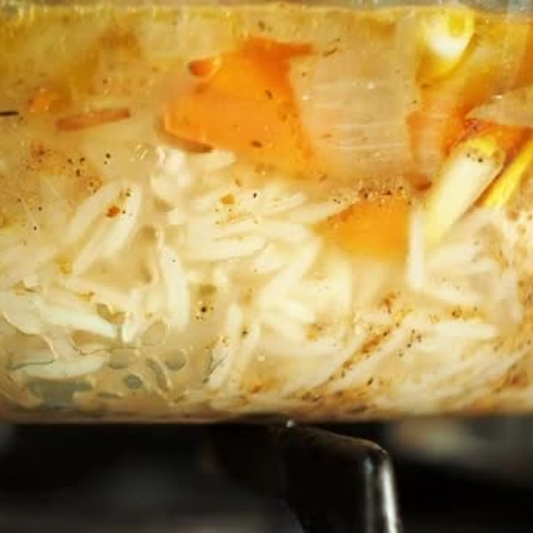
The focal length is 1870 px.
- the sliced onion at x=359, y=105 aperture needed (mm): 11
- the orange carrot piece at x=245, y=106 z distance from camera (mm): 173
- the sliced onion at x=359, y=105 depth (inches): 6.9
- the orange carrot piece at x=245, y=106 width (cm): 1.1
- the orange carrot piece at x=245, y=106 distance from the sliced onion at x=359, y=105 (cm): 1.1
